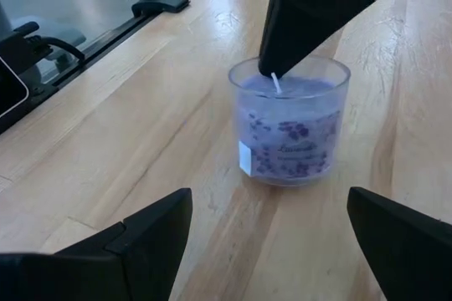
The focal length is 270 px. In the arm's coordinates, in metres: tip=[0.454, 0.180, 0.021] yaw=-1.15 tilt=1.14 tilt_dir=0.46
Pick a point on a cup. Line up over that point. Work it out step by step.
Cup: at (289, 117)
Where the gripper would land: (269, 218)
Gap right in the picture ≈ 0.009 m
Gap up in the picture ≈ 0.021 m
Picture right, in the arm's axes = (cos(yaw), sin(yaw)) = (cos(-1.15), sin(-1.15)) = (0.408, -0.913)
Picture up, in the arm's axes = (-sin(yaw), cos(yaw)) = (0.913, 0.408)
Move = gap right * picture right + gap up * picture up = 0.009 * (0.408, -0.913) + 0.021 * (0.913, 0.408) = (0.023, 0.000) m
Target = tip + move = (0.454, 0.180) + (0.023, 0.000) = (0.477, 0.180) m
Distance to move = sqrt(0.023^2 + 0.000^2) = 0.023 m
Lined up before the move (within 0.02 m)? 0.023 >= 0.02, so no
